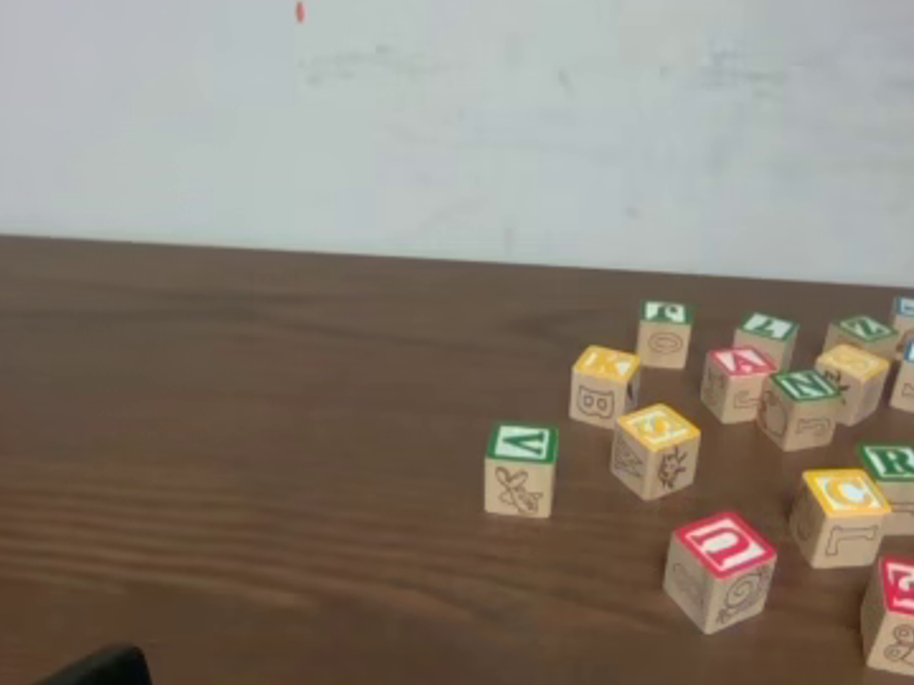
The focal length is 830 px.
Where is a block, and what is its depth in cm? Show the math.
Pixel: (722, 556)
Endpoints: (676, 528), (757, 609)
Apparent size = √((757 - 676)² + (609 - 528)²) = 115 px
Physical size ≈ 4.4 cm
Distance = focal length · physical size / apparent size = 830 · 4.4 / 115 = 31.8 cm
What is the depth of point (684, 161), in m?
0.56
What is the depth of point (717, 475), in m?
0.40
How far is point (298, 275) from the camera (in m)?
0.59
